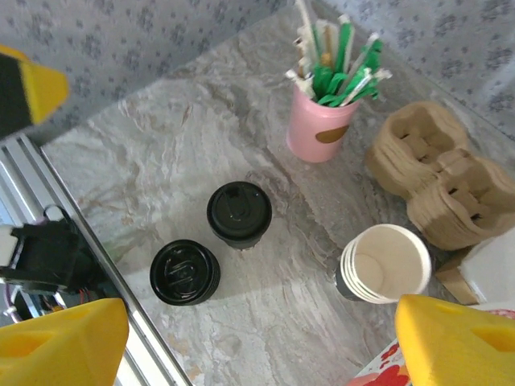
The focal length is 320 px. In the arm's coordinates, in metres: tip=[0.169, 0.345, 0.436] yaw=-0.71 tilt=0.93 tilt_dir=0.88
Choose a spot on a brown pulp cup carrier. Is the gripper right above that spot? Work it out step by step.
Brown pulp cup carrier: at (438, 181)
Where the gripper would land: (267, 349)
Offset right in the image ≈ 0.237 m
Offset up in the image ≈ 0.196 m
Image right, in the arm's axes = (cos(yaw), sin(yaw)) = (cos(-0.71), sin(-0.71)) = (0.758, -0.652)
Image up, in the arm's axes = (-sin(yaw), cos(yaw)) = (0.652, 0.758)
Move = offset right · image right + offset up · image up = 0.237 · (0.758, -0.652) + 0.196 · (0.652, 0.758) = (0.307, -0.006) m
New position = tip + move = (0.169, 0.345) + (0.307, -0.006) = (0.476, 0.339) m
Length of the move = √(0.307² + (-0.006)²) = 0.307 m
Lined up (within 0.02 m)? 0.307 ≥ 0.02, so no
